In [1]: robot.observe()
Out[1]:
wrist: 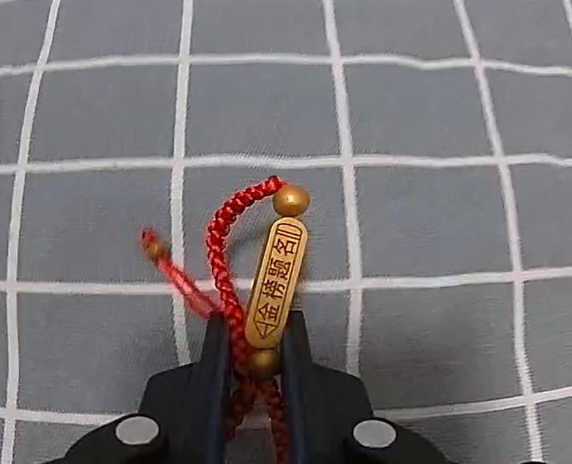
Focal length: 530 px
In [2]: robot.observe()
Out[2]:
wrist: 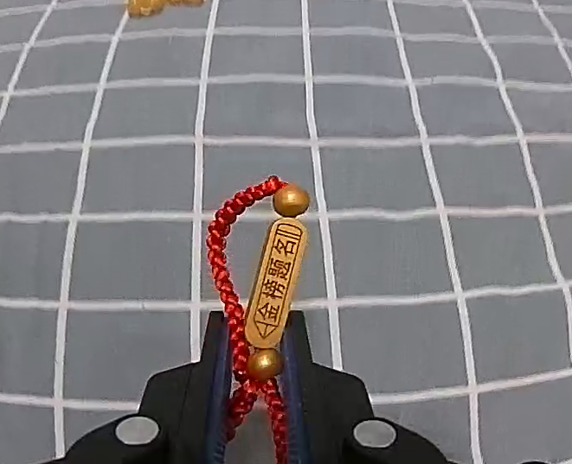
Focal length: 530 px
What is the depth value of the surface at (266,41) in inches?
10.2
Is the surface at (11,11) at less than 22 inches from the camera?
Yes
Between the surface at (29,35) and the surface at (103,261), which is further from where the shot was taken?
surface at (29,35)
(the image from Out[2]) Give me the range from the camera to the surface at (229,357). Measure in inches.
4.0
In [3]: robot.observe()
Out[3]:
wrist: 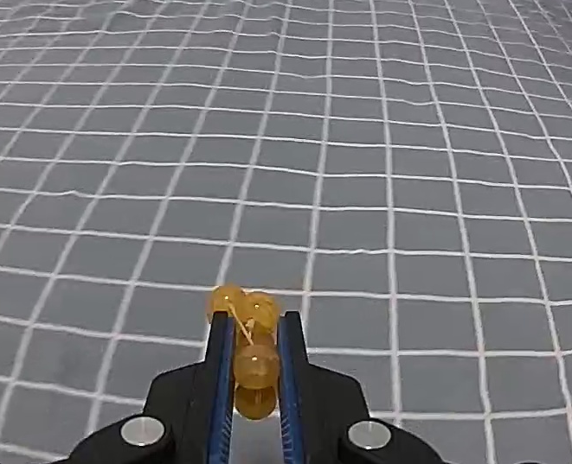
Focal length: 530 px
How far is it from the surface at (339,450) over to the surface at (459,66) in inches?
20.0
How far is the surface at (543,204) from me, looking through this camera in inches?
14.3
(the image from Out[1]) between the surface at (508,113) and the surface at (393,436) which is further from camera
surface at (508,113)
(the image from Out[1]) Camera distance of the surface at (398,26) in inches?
6.8
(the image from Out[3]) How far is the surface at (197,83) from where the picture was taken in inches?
18.1
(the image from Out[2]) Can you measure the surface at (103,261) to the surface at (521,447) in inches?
6.7
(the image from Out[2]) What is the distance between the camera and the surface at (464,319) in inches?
7.5
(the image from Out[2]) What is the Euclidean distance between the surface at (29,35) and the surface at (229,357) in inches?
9.5
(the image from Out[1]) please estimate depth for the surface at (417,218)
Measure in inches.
5.9
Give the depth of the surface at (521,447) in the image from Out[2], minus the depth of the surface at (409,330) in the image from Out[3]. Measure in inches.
-4.7
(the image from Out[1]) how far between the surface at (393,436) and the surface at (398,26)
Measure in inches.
5.7
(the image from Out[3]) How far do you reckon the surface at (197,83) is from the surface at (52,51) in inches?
7.0
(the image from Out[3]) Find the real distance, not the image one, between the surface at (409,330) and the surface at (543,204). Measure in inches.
6.4
